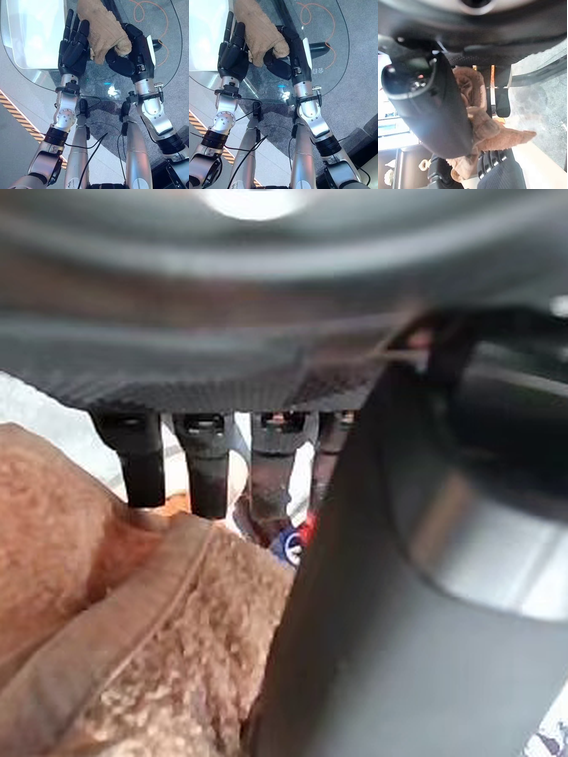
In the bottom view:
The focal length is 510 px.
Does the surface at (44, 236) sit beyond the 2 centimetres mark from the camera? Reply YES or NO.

YES

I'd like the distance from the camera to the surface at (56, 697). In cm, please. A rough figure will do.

8 centimetres

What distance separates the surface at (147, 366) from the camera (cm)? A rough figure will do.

7 centimetres

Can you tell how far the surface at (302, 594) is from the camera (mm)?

69 millimetres

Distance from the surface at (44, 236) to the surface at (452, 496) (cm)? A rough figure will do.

5 centimetres

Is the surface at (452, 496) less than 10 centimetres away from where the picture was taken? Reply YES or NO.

YES

